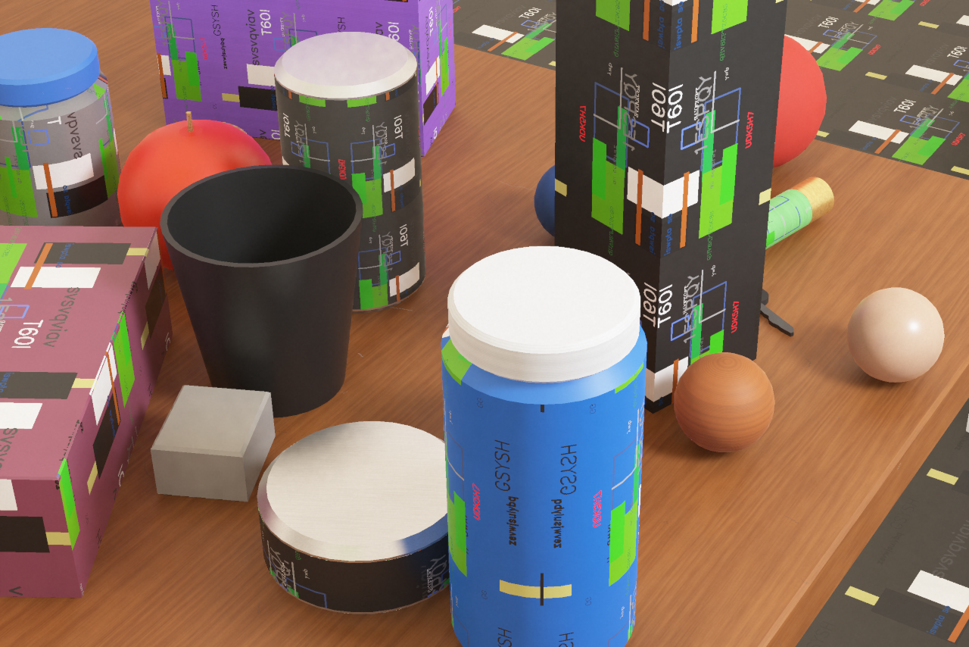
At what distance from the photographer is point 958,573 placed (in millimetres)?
1961

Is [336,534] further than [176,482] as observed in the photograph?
No

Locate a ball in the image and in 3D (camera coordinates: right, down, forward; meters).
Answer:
[724,402], at (0.100, 0.033, 0.720)

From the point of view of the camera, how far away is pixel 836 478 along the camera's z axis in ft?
2.400

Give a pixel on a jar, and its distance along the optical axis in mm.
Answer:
(56, 132), 851 mm

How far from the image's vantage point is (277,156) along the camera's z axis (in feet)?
3.201

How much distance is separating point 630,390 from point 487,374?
0.158 feet

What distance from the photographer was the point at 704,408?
0.723 m

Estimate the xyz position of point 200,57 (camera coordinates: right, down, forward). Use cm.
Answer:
(-16.0, -15.0, 97.4)

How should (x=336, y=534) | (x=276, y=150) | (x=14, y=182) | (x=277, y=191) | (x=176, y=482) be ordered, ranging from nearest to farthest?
1. (x=336, y=534)
2. (x=176, y=482)
3. (x=277, y=191)
4. (x=14, y=182)
5. (x=276, y=150)

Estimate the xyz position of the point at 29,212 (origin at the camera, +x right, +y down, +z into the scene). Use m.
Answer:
(-0.230, -0.056, 0.873)

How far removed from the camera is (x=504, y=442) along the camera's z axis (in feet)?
1.877

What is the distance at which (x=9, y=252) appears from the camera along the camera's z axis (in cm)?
77.8

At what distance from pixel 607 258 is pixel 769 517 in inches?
5.20

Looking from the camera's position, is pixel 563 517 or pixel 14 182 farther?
pixel 14 182

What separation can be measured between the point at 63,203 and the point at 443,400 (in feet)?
1.154

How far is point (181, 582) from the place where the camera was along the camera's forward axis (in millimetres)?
685

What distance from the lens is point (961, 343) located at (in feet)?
2.665

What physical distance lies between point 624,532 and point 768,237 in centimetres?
30.1
